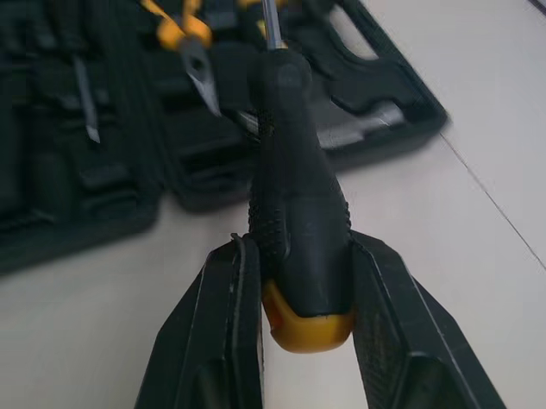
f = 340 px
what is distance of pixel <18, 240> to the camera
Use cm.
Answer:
The camera sees pixel <18, 240> at a depth of 15.9 cm.
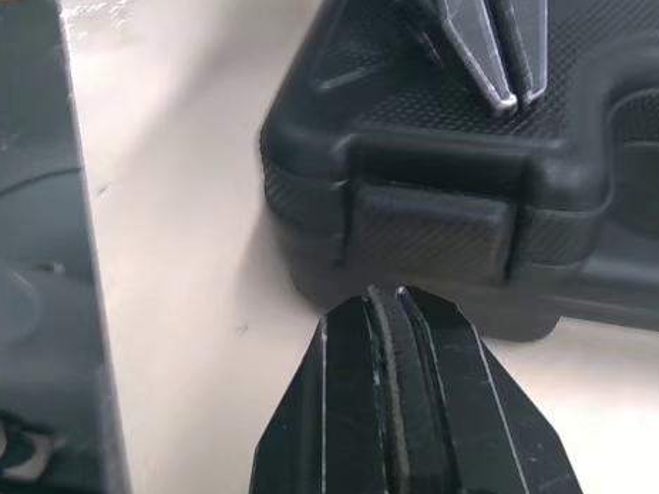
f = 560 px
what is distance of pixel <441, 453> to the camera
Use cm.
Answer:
The camera sees pixel <441, 453> at a depth of 5.8 cm.
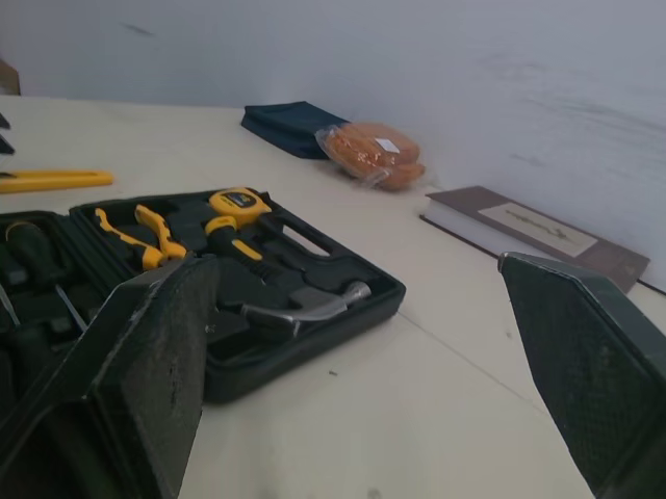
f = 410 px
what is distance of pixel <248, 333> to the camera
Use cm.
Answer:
The camera sees pixel <248, 333> at a depth of 25.4 cm.
